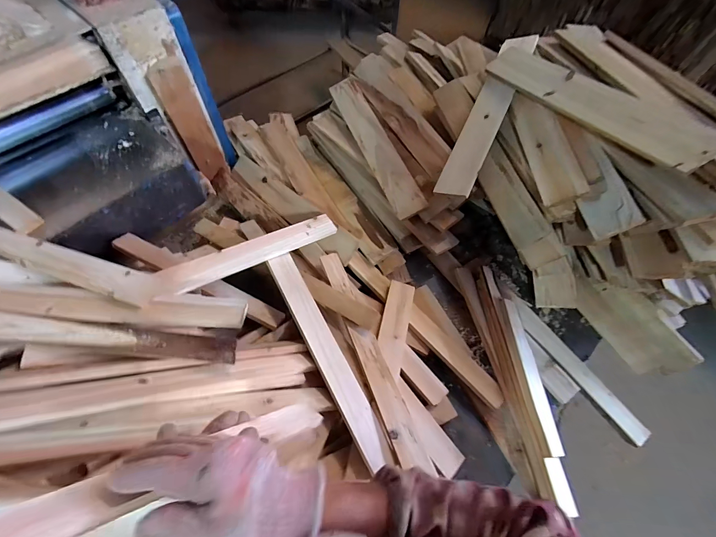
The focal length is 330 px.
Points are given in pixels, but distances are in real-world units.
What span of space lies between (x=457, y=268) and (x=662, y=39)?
85.39 inches

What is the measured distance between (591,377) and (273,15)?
2774 mm

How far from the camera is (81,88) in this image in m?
0.64

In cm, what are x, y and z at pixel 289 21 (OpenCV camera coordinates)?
(-48.6, -174.1, 232.5)

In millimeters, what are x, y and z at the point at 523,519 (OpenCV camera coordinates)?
(145, 219, 290)

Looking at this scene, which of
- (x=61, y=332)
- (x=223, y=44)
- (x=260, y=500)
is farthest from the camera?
(x=223, y=44)

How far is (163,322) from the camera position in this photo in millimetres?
518

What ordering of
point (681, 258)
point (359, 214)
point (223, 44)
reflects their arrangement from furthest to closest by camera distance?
point (223, 44), point (359, 214), point (681, 258)

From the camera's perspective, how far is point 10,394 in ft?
1.38

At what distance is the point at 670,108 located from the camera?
60.9 cm

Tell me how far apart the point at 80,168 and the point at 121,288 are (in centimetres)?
31.6

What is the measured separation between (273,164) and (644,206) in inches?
33.49

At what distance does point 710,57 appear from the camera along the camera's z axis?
3.129 ft

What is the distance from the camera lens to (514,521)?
29.2 centimetres

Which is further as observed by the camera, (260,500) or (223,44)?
(223,44)

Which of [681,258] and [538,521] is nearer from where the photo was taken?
[538,521]

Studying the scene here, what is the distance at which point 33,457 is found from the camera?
40.8 centimetres

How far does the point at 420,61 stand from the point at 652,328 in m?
0.93

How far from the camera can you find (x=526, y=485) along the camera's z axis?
606mm

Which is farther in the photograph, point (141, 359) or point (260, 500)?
point (141, 359)

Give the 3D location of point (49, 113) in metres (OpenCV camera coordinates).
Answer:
(-0.594, -0.299, 0.635)

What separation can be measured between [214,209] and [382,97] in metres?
0.56

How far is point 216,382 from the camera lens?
51.7cm
